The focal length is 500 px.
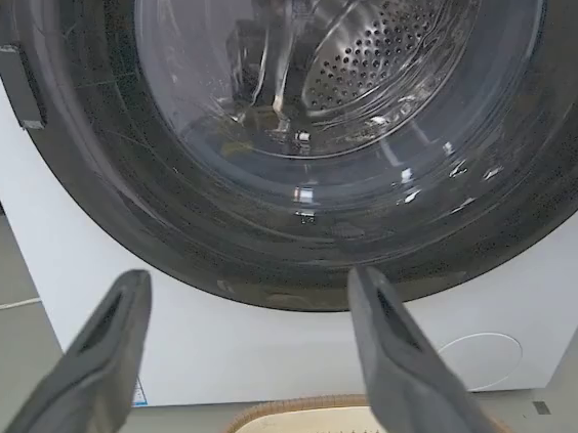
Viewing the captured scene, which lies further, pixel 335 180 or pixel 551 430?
pixel 551 430

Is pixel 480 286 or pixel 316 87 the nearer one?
pixel 316 87

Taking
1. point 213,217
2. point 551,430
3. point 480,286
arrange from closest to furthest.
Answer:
point 213,217, point 480,286, point 551,430

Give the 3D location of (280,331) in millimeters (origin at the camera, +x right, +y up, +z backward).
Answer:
(-12, -130, -555)

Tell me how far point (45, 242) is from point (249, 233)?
202 millimetres

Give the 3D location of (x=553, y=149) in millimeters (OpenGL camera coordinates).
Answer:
(208, 52, -409)

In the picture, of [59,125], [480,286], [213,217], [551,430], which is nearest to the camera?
[59,125]

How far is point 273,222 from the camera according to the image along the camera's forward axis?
0.456 metres

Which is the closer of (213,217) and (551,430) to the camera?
(213,217)

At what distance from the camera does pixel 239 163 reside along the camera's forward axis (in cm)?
47.5

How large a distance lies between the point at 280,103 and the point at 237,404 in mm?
412

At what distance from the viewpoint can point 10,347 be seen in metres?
0.760

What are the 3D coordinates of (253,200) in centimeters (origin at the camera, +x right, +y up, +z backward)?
(-3.5, 1.4, -46.6)

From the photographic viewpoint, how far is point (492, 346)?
23.31 inches

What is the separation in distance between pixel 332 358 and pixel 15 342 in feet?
1.737

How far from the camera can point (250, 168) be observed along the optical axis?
0.479m

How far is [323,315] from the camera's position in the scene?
1.787 ft

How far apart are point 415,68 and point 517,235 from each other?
0.172 meters

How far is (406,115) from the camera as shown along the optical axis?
0.475 m

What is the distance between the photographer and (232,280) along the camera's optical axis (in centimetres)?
46.2

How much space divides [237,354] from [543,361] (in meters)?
0.378

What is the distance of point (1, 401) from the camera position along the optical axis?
0.674 meters

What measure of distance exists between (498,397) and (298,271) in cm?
39.8
